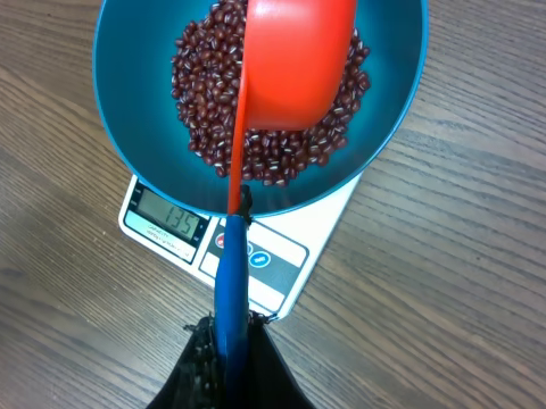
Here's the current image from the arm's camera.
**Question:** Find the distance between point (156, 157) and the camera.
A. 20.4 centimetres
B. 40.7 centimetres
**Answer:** A. 20.4 centimetres

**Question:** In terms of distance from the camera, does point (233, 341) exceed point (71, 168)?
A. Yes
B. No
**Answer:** B. No

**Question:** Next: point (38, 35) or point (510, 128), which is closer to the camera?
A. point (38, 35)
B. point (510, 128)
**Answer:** B. point (510, 128)

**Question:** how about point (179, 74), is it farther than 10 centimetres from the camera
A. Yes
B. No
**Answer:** A. Yes

